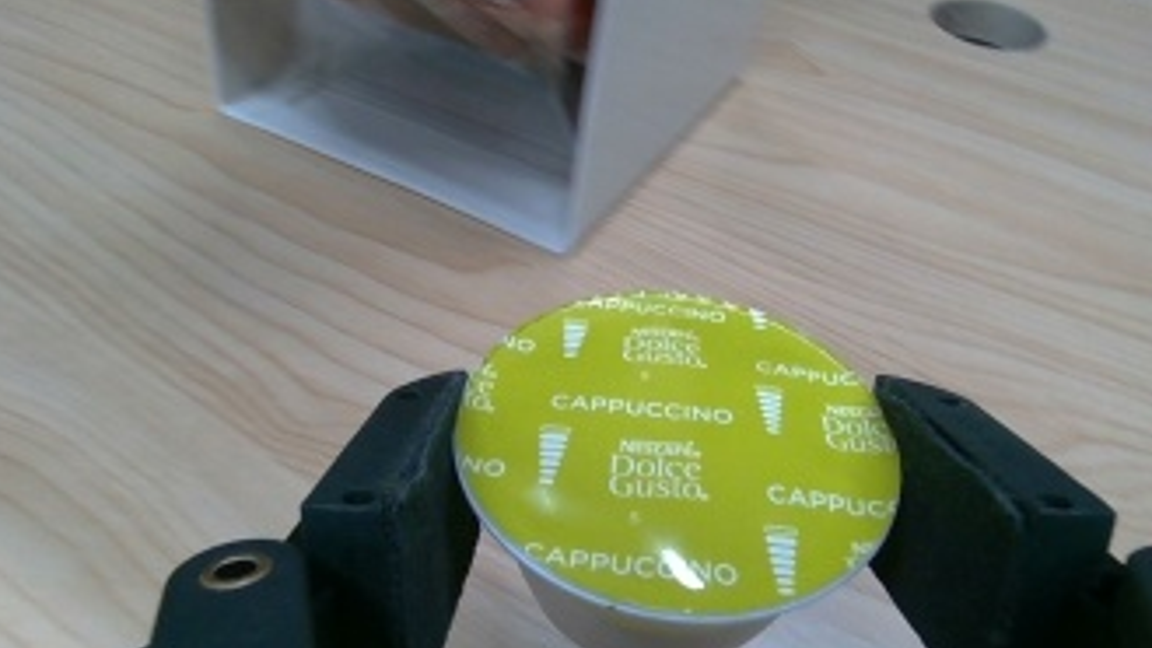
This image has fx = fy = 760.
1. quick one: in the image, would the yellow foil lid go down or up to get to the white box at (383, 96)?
Up
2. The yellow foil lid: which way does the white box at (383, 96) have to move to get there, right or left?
Right
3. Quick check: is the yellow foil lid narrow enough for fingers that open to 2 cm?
No
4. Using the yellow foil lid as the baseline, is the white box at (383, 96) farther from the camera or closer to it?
Farther
